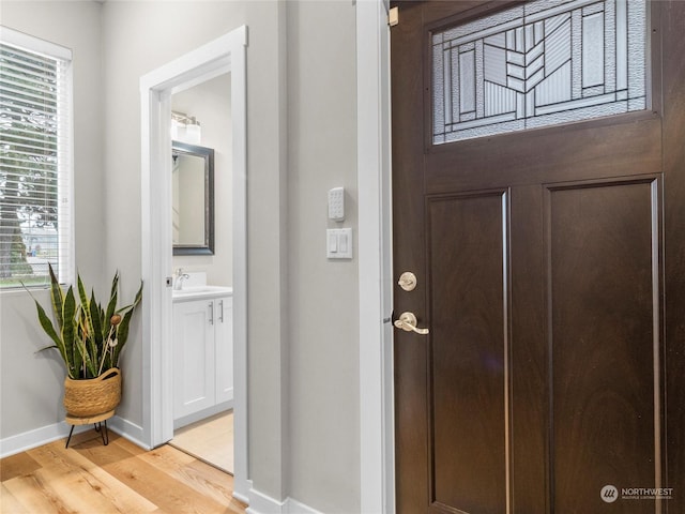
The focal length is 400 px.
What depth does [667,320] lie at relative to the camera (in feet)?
3.39

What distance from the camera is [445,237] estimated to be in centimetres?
137

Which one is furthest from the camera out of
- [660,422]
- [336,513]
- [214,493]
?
[214,493]

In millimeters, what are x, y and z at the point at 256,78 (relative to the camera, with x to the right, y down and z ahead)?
(-379, -784, 1738)

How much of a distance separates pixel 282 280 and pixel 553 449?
3.70ft

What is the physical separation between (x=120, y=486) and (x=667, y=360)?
90.3 inches

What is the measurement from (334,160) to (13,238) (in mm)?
2067

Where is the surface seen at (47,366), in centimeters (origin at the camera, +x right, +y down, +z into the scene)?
(-181, 67, 243)

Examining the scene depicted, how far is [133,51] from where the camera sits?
7.98 ft

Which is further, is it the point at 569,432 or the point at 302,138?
the point at 302,138

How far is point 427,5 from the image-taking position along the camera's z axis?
140 cm

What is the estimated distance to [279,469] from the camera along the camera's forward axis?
167 centimetres

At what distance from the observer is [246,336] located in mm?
1796

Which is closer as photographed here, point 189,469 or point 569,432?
point 569,432

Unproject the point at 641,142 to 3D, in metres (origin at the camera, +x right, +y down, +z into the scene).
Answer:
(0.79, -0.30, 1.05)

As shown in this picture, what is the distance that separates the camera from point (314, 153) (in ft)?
5.34

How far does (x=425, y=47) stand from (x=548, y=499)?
1.53 m

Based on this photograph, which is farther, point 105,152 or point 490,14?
point 105,152

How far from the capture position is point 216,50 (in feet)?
6.26

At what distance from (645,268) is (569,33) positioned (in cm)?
71

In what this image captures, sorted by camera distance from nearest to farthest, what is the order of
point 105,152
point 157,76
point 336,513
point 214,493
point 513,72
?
point 513,72, point 336,513, point 214,493, point 157,76, point 105,152

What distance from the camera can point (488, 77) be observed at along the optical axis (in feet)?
4.26

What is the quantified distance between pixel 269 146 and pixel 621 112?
1246 millimetres
